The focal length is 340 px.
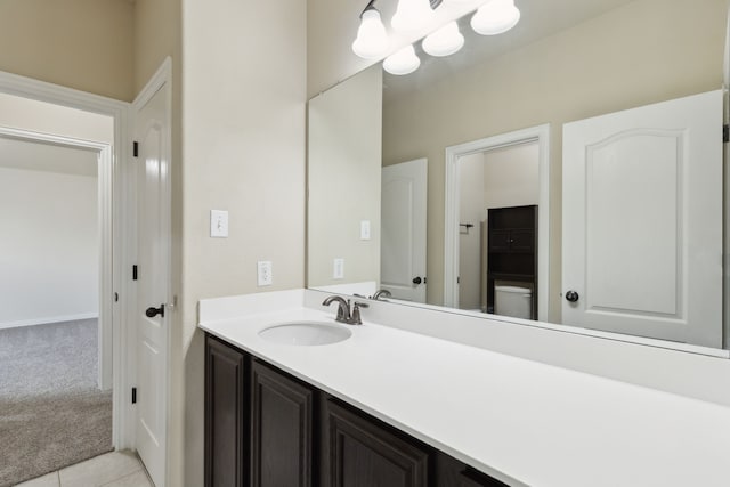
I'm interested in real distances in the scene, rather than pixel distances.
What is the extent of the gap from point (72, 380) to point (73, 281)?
3127 millimetres

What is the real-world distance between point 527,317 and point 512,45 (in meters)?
0.93

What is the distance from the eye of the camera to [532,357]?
3.46 ft

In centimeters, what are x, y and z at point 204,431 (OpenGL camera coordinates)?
(-69, -81, -147)

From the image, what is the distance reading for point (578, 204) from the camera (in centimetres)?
102

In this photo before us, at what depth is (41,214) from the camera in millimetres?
5008

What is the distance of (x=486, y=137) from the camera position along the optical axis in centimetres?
125

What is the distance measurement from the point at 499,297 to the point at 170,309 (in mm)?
1407

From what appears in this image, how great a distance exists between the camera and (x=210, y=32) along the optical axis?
152 cm

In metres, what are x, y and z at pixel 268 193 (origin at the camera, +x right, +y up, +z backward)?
(-0.49, 0.25, -1.73)

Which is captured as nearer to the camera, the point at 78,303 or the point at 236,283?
the point at 236,283

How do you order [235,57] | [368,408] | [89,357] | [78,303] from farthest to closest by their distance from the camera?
[78,303] → [89,357] → [235,57] → [368,408]

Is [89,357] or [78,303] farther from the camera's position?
[78,303]

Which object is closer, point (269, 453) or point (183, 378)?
point (269, 453)

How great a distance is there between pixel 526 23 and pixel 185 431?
2095mm

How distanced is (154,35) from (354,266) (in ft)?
5.14

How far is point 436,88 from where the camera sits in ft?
4.67

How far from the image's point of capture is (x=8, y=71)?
1706 mm

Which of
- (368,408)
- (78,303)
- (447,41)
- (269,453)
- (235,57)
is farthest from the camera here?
(78,303)

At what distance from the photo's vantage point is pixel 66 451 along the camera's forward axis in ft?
6.52

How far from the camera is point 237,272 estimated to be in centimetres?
161

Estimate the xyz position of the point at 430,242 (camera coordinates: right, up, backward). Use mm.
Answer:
(281, 5, -1467)

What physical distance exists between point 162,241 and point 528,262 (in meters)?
1.62
